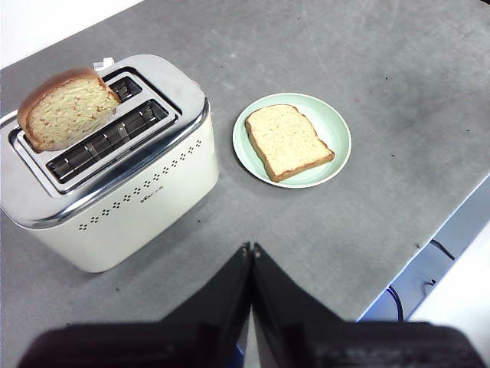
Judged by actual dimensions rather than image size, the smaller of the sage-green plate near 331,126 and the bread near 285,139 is the bread.
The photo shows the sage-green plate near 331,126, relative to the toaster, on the right.
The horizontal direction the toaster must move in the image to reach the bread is right.
